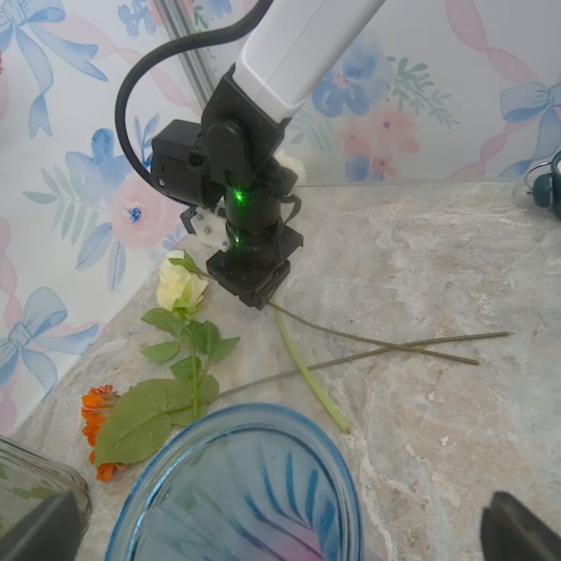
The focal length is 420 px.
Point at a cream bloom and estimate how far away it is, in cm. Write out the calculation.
Pixel: (182, 286)
Opposite edges: (160, 279), (207, 285)
Size in the image = sqrt((207 - 160)^2 + (285 - 279)^2) = 47 px
True size ≈ 6.7 cm
Distance = focal length * true size / size in the image = 420 * 6.7 / 47 = 59.9 cm
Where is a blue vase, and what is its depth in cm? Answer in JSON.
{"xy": [240, 519], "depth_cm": 19.3}
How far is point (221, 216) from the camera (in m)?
0.454
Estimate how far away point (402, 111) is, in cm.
64.9
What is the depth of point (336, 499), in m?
0.151
